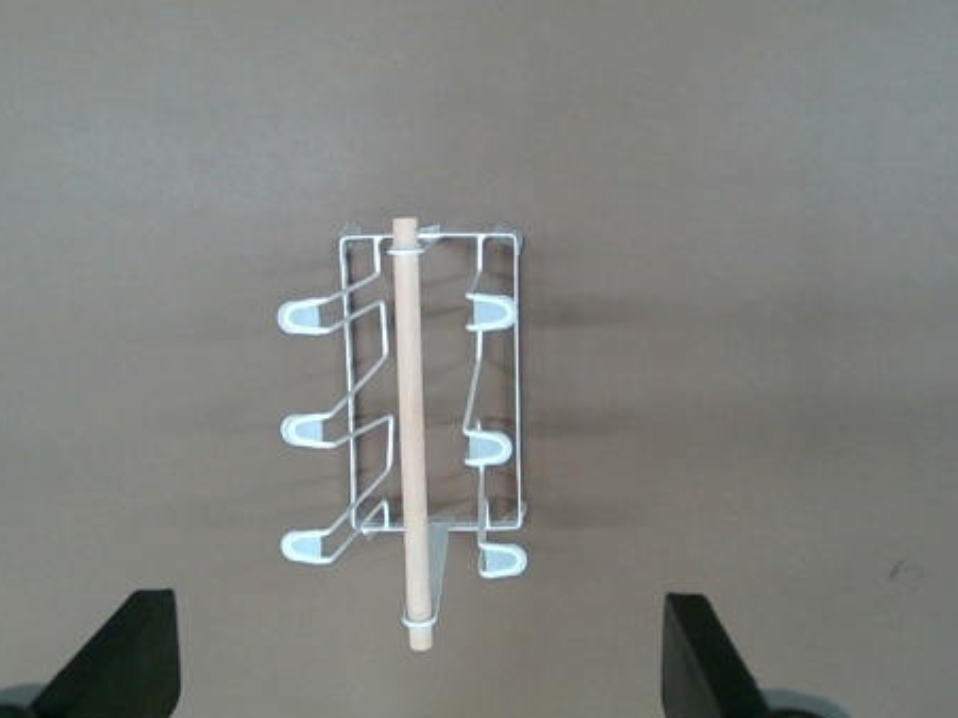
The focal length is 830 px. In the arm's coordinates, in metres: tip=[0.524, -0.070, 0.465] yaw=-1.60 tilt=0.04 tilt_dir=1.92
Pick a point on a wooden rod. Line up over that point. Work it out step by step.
Wooden rod: at (406, 226)
Where the gripper would land: (480, 351)
Gap right in the image ≈ -0.034 m
Gap up in the image ≈ 0.091 m
Image right, in the arm's axes = (cos(yaw), sin(yaw)) = (cos(-1.60), sin(-1.60)) = (-0.029, -1.000)
Image up, in the arm's axes = (-sin(yaw), cos(yaw)) = (1.000, -0.029)
Move = gap right × image right + gap up × image up = -0.034 × (-0.029, -1.000) + 0.091 × (1.000, -0.029) = (0.092, 0.031) m
New position = tip + move = (0.524, -0.070) + (0.092, 0.031) = (0.616, -0.039) m
Distance to move = √(0.092² + 0.031²) = 0.097 m
Lined up already (within 0.02 m)? 0.097 ≥ 0.02, so no
